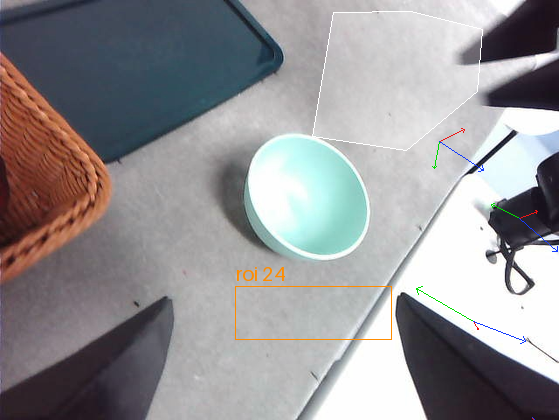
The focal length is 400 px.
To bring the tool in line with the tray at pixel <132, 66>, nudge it left.
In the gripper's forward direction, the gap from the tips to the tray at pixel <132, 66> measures 29.8 cm.
